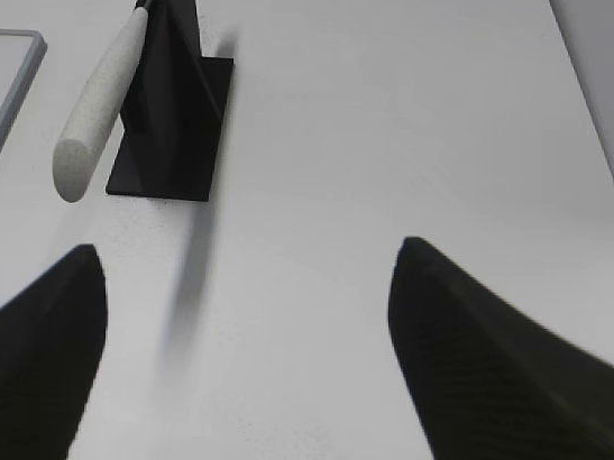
Input: Ignore everything else; how wide is the handle?
Output: For the handle, the width is 0.8 in.
Input: Of the stand and the handle, which sits deeper in the scene?
Output: Of the stand and the handle, the more distant from the viewpoint is the stand.
